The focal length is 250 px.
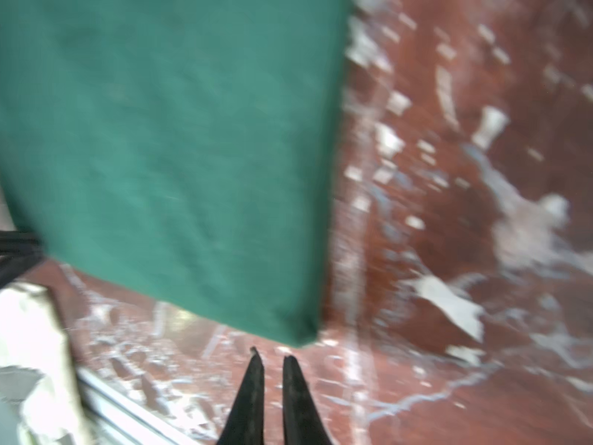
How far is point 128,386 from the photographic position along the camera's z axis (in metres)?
0.185

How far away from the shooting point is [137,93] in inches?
3.75

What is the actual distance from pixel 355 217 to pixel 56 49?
147 millimetres

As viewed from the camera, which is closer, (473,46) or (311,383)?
(473,46)

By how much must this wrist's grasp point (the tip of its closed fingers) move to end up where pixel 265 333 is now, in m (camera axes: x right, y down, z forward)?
(-0.005, 0.000, 0.029)

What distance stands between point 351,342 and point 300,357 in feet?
0.093

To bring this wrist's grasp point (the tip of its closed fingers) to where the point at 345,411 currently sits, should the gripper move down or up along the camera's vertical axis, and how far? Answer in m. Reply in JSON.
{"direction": "down", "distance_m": 0.036}

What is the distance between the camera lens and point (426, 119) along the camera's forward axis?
8.8cm

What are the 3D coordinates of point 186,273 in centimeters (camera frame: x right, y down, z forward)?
(-5.2, 2.2, 11.3)

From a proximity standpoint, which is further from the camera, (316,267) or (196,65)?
(316,267)

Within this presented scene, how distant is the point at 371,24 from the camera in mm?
86

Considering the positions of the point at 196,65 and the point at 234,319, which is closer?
the point at 196,65

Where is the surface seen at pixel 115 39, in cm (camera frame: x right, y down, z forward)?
(-7.2, -6.8, 9.2)

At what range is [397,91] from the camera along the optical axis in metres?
0.088

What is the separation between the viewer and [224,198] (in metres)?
0.099

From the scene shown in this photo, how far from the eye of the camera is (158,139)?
0.097 m

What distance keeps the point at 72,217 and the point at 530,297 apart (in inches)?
8.24

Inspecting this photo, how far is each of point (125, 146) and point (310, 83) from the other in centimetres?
8.1

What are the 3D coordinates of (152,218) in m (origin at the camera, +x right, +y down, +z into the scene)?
(-0.065, -0.002, 0.106)

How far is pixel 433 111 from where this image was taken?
0.087 m

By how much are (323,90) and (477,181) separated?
0.058 metres

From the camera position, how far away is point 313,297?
0.372ft

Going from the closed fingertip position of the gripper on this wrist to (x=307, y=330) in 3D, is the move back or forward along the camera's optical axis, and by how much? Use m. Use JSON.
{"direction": "forward", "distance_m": 0.025}

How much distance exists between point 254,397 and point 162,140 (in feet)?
0.305

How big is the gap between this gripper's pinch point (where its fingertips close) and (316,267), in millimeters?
41
